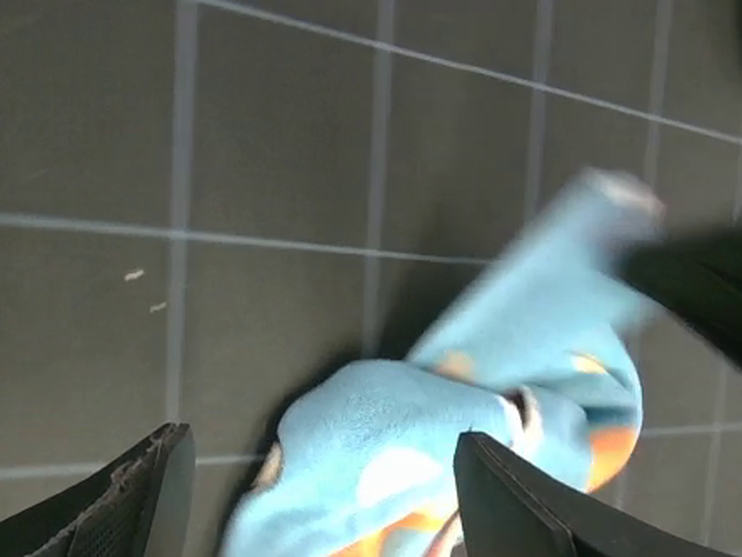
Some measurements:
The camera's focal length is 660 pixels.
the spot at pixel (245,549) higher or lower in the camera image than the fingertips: Lower.
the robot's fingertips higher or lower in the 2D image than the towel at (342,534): Higher.
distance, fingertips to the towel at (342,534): 7 inches.
